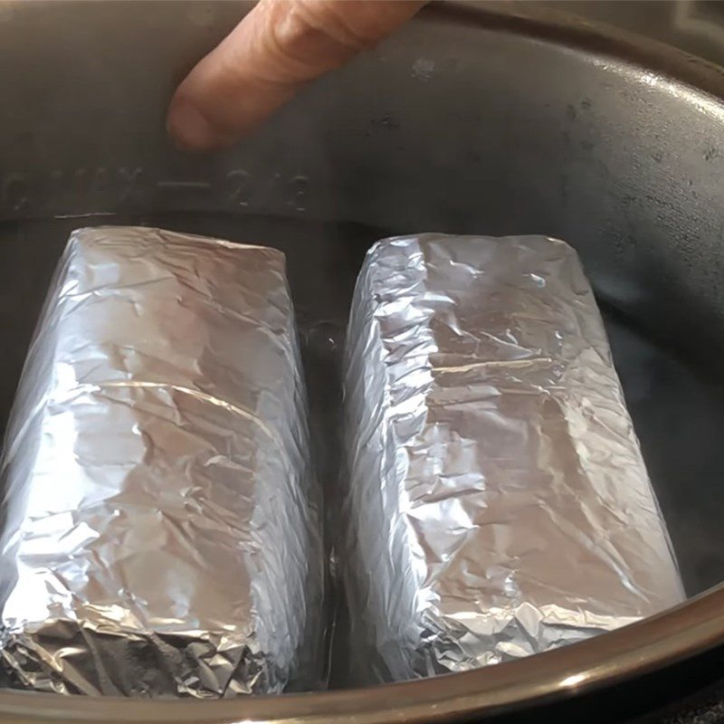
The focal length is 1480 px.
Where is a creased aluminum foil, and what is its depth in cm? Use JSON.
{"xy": [489, 462], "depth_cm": 32.9}
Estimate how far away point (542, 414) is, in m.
0.34
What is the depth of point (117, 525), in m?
0.31
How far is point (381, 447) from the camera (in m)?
0.34
